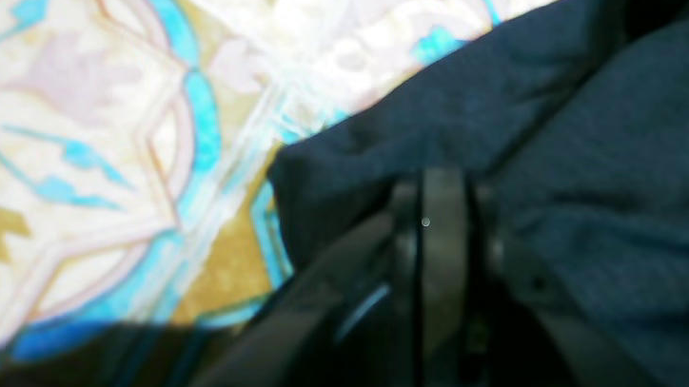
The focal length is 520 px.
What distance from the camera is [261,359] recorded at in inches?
2.72

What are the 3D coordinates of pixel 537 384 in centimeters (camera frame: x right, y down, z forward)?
(2.8, 2.7, 6.9)

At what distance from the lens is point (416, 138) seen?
0.12 meters

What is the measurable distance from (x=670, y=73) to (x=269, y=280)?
12.2 cm

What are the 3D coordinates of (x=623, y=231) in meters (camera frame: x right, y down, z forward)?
(0.072, 0.009, 0.123)

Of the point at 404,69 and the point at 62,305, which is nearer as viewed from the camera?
the point at 62,305

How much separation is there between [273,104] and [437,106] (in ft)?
0.13

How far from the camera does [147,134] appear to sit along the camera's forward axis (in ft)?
0.38

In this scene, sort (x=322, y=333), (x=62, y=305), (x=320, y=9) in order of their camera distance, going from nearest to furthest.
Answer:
(x=322, y=333), (x=62, y=305), (x=320, y=9)

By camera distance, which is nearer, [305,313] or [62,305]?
[305,313]

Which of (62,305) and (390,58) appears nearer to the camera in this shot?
(62,305)

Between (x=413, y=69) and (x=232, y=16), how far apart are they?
4.4 centimetres

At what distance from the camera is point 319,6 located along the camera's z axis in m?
0.13

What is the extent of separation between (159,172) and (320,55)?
0.149 feet

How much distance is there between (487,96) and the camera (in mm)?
132

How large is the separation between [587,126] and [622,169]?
0.01m

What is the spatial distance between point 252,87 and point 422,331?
6.8 centimetres

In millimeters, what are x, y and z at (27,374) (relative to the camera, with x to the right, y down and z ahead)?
(-56, 33, 102)

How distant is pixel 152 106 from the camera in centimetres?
11.7

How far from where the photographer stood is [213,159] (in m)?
0.12

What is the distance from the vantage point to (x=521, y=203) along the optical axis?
0.401 feet

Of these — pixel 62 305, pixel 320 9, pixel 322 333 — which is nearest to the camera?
pixel 322 333

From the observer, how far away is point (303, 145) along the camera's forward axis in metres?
0.12
